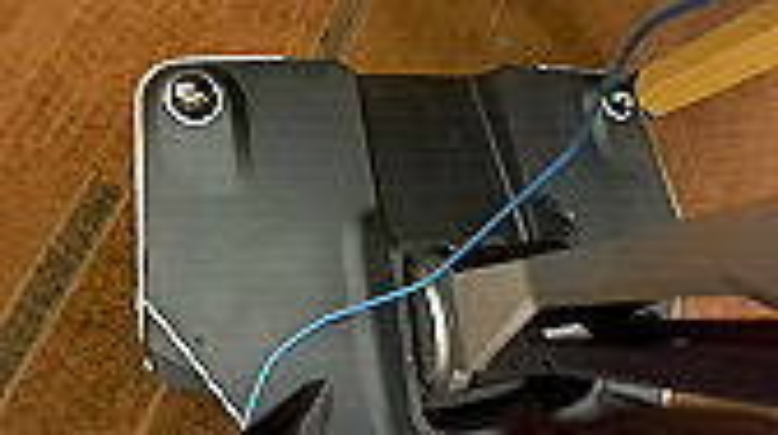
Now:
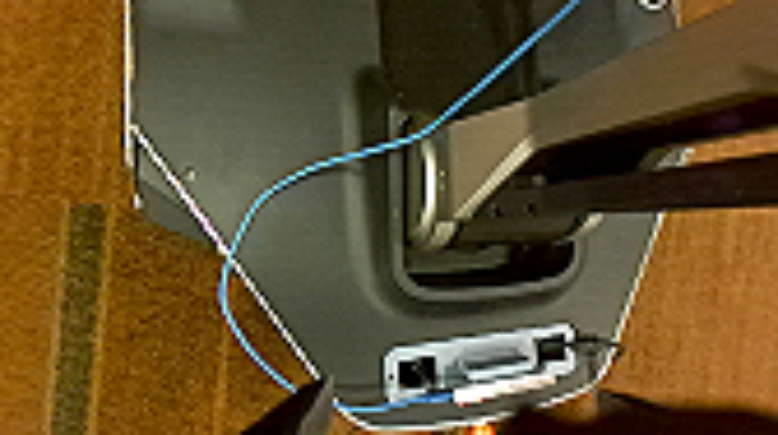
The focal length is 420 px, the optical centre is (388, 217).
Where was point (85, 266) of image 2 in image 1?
[78, 238]
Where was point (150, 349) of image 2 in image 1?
[97, 342]
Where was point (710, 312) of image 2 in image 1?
out of view
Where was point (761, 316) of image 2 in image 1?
out of view
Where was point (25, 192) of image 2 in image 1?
[61, 156]
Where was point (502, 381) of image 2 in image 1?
out of view
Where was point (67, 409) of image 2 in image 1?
out of view
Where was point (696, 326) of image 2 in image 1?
out of view
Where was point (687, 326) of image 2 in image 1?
out of view
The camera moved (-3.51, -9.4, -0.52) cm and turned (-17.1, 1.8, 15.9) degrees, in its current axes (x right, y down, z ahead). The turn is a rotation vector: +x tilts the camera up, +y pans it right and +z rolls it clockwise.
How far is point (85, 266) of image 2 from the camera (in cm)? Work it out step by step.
In image 1: (78, 238)
Lens distortion: small
Corrected for the turn = (78, 238) rotated by (17.1, -1.8, -15.9) degrees = (58, 201)
Shift in y = 201 - 266 = -65 px
Pixels from centre = 201 - 217 = -16 px
Depth = (focal length * move down - pixels from centre * move ahead) / shift = (420 * (-9.4) - (-16) * (-0.52)) / (-65) = (-3948 - 8.32) / (-65) = -3956.32 / (-65) = 60.9 cm
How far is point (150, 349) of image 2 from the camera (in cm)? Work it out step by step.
In image 1: (97, 342)
Lens distortion: small
Corrected for the turn = (97, 342) rotated by (17.1, -1.8, -15.9) degrees = (125, 288)
Shift in y = 288 - 349 = -61 px
Pixels from centre = 288 - 217 = 71 px
Depth = (focal length * move down - pixels from centre * move ahead) / shift = (420 * (-9.4) - 71 * (-0.52)) / (-61) = (-3948 - (-36.92)) / (-61) = -3911.08 / (-61) = 64.1 cm
